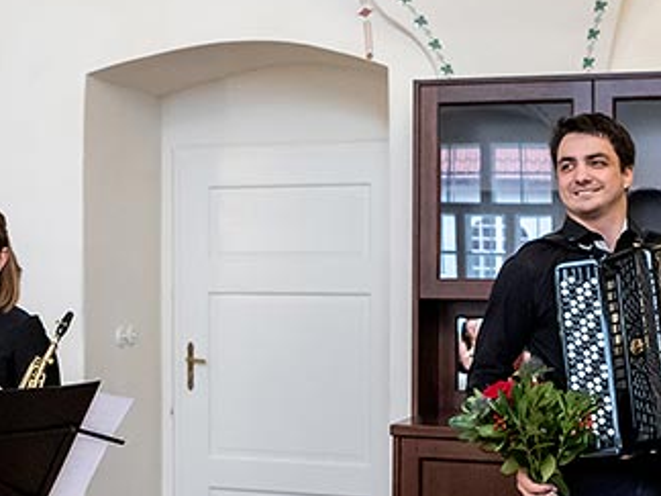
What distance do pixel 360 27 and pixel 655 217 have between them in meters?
1.39

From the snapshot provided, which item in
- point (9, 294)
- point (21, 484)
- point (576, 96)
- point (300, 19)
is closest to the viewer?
point (21, 484)

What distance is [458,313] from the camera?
426 centimetres

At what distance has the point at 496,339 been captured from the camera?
2808 millimetres

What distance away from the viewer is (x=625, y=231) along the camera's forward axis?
2793mm

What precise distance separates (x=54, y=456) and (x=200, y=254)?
3.02m

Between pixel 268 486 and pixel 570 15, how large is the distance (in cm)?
243

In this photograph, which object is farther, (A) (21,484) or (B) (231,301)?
(B) (231,301)

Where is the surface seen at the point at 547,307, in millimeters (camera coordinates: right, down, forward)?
(505, 139, 2754)

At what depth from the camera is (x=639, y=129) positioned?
12.7 feet

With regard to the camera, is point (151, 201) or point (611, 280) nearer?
point (611, 280)

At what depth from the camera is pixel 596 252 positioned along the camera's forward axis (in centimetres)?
274

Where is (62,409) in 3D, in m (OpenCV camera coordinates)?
(-0.54, 0.33, 2.38)

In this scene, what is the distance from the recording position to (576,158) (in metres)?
2.71

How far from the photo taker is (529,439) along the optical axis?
8.19ft

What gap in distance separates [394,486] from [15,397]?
171 centimetres

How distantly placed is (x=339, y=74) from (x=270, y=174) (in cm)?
53

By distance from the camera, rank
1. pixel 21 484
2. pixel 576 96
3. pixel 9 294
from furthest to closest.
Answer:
pixel 576 96 → pixel 9 294 → pixel 21 484

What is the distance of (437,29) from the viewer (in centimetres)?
428

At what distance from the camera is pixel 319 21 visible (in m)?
4.62

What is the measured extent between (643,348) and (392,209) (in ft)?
6.29

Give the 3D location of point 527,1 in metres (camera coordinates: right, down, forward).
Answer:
(0.67, -0.84, 4.14)

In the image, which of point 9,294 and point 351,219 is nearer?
point 9,294
